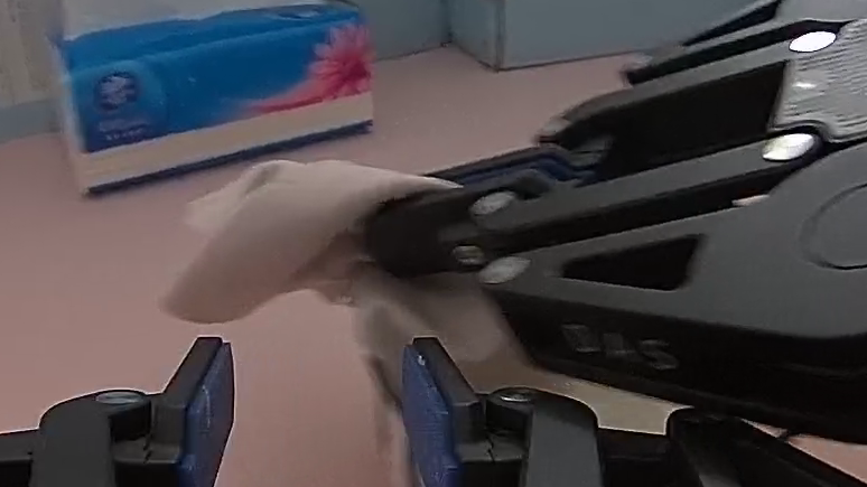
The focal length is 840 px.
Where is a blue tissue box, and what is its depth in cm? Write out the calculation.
Pixel: (157, 100)
Edges: (62, 119), (370, 48)
Span in the image = √((370 - 62)² + (119 - 48)²) = 316 px
Actual span ≈ 15.9 cm
Distance from the camera = focal length × actual span / span in the image = 840 × 15.9 / 316 = 42.3 cm
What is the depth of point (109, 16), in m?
0.42
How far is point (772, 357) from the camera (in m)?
0.09
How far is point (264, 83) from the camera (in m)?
0.41
